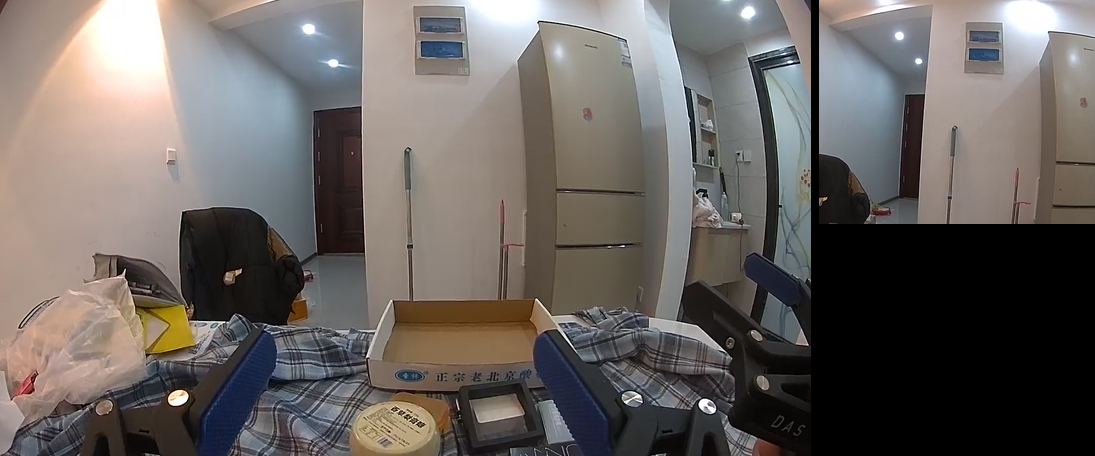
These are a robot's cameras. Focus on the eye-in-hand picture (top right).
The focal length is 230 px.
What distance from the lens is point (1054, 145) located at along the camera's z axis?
4.027ft

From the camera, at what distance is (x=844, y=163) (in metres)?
1.464

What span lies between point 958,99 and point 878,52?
7.016 ft

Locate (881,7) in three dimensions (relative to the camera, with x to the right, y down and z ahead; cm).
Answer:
(-77.2, -116.0, 217.8)

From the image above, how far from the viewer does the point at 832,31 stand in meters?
2.356

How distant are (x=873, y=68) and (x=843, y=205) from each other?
257.0 cm

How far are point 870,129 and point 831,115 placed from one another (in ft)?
3.202

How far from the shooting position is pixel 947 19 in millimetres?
2016

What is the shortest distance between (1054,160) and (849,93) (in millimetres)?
2575

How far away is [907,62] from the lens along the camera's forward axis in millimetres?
3763

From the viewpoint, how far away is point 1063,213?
1.096 m

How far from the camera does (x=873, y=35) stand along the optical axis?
2.814 m

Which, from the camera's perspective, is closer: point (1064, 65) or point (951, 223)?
point (1064, 65)

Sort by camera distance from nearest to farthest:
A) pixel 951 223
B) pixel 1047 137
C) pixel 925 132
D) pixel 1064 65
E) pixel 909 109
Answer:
pixel 1064 65
pixel 1047 137
pixel 951 223
pixel 925 132
pixel 909 109

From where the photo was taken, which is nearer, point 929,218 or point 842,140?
point 929,218

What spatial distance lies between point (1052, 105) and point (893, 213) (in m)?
2.853

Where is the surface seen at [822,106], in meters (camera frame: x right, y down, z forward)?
(-1.481, -0.125, 2.231)

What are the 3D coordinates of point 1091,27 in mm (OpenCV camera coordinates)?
(1273, -875, 1800)

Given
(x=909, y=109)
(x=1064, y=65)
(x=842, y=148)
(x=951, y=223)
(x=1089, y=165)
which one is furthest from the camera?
(x=909, y=109)

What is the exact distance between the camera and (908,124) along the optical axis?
460.4 centimetres

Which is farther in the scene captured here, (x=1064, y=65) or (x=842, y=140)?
(x=842, y=140)

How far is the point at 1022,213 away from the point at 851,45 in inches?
111.85

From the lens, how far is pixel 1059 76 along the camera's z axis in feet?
4.130
